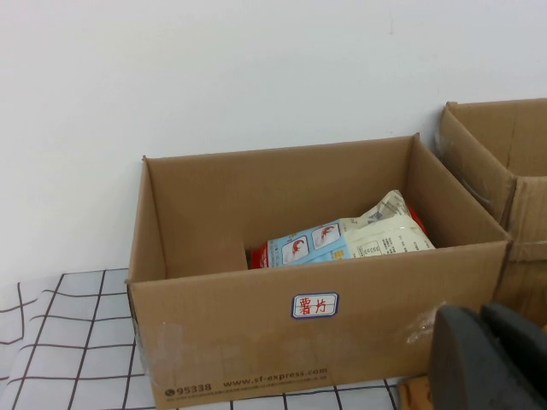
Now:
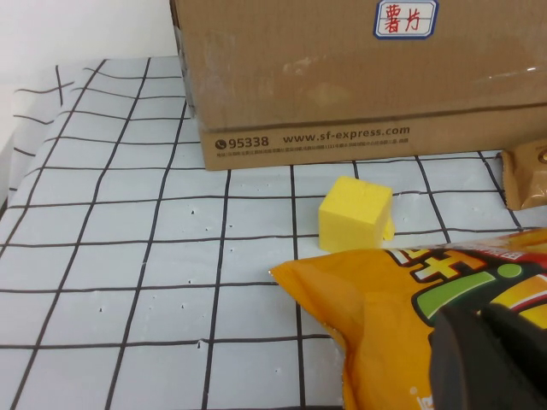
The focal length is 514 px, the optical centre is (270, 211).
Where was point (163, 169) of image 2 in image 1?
[119, 409]
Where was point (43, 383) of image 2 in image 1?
out of view
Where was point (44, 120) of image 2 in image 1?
[6, 340]
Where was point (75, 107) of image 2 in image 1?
[38, 339]
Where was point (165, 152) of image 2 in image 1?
[119, 388]
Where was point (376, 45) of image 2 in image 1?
[294, 323]
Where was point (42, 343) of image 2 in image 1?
out of view
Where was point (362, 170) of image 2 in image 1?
[290, 403]
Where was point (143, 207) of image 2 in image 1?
out of view
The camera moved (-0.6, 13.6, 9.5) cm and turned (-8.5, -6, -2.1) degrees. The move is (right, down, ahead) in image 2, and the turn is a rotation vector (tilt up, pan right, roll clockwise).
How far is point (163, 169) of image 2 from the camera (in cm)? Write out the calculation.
In image 1: (119, 409)
Lens distortion: small
Without the rotation = (119, 409) rotated by (8.5, 6, 2.1) degrees = (176, 318)
Parallax in y = 318 - 169 = 149 px
Pixels from centre = 318 - 211 = 107 px
Depth = (focal length · move down - pixels from centre · move ahead) / parallax = (514 · 13.6 - 107 · 9.5) / 149 = (6990.4 - 1016.5) / 149 = 5973.9 / 149 = 40.1 cm
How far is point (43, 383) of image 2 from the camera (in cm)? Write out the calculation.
In image 1: out of view, so can't triangulate
Depth ≈ 26.8 cm
